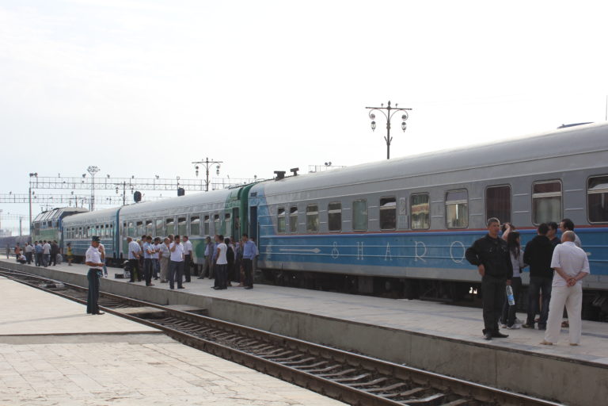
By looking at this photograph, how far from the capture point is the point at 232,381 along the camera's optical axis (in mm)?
10234

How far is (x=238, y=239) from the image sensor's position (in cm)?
2933

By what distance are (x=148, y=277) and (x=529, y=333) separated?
55.7 feet

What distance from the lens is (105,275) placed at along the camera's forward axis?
119 ft

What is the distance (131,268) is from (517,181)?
60.6 feet

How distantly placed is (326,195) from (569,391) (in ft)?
45.4

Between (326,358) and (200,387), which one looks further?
(326,358)

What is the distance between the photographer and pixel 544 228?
41.9 ft

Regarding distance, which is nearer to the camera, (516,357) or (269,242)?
(516,357)

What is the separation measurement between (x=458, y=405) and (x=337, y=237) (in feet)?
40.7

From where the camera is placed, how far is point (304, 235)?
24172 mm

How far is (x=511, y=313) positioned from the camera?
43.1 ft

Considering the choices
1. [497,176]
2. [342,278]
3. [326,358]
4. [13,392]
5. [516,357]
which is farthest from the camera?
[342,278]

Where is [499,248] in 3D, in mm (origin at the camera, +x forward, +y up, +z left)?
(11961, -674, -2889)

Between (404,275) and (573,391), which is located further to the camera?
(404,275)

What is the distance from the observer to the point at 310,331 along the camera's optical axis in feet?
52.2

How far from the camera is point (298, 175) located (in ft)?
86.1

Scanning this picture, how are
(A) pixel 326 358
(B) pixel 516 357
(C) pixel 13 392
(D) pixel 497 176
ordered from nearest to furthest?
(C) pixel 13 392 < (B) pixel 516 357 < (A) pixel 326 358 < (D) pixel 497 176

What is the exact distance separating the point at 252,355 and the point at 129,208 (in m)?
31.7

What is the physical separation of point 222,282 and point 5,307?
259 inches

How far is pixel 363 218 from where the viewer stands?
2103 cm

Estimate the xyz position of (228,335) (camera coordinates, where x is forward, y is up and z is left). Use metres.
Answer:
(17.39, -2.85, 1.63)

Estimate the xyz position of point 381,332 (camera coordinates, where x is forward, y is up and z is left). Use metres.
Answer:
(13.64, -2.19, -1.30)
